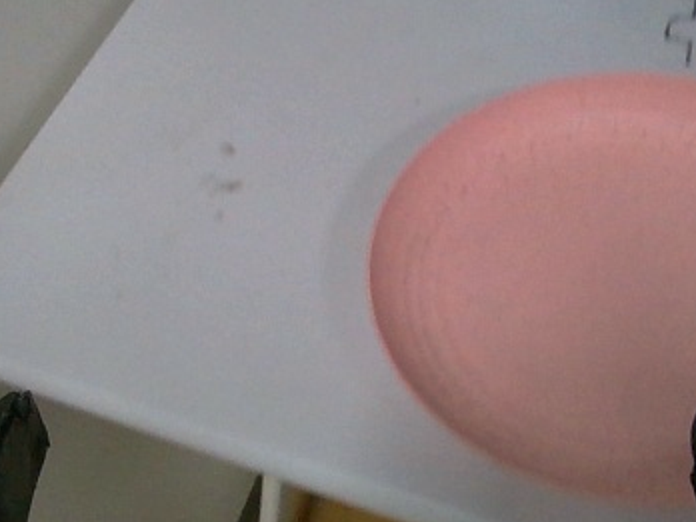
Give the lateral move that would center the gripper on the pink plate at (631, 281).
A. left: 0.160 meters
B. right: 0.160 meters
B.
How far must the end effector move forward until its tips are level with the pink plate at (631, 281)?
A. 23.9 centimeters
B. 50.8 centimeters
A.
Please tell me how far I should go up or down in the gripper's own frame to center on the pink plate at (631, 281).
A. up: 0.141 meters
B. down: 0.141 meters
B.
